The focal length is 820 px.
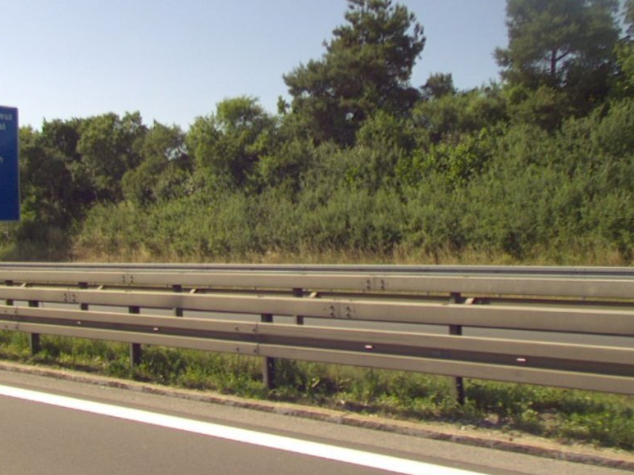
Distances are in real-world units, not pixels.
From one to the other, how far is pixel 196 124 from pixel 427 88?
9951mm

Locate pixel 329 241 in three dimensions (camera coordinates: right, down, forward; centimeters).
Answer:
(36, 13, 2870)

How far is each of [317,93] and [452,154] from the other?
7371mm

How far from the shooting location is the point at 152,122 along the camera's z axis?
4545 cm

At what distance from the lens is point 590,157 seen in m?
25.8

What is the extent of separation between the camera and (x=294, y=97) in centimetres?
3462

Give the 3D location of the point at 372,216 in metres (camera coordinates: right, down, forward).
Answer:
(1.82, -0.69, 28.11)

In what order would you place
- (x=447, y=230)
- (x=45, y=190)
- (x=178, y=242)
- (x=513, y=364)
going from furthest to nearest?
(x=45, y=190)
(x=178, y=242)
(x=447, y=230)
(x=513, y=364)

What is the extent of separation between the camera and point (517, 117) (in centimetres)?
2819

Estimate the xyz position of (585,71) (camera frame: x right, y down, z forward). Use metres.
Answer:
(9.01, -5.48, 29.01)

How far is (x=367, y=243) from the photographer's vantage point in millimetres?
27983

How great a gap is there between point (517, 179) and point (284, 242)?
8393mm

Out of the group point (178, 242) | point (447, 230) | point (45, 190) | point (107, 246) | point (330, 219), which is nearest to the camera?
point (447, 230)

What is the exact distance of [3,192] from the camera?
41797 mm

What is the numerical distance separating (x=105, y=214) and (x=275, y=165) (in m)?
10.1

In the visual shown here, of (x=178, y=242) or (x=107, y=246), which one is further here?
(x=107, y=246)

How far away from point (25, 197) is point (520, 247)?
97.4 feet

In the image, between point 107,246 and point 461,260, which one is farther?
point 107,246

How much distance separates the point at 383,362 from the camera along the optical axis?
22.6 feet

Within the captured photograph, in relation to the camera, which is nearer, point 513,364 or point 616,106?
point 513,364

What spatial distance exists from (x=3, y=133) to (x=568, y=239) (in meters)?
30.1

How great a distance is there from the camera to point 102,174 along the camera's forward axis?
42266 mm

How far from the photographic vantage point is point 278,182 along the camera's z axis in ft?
110
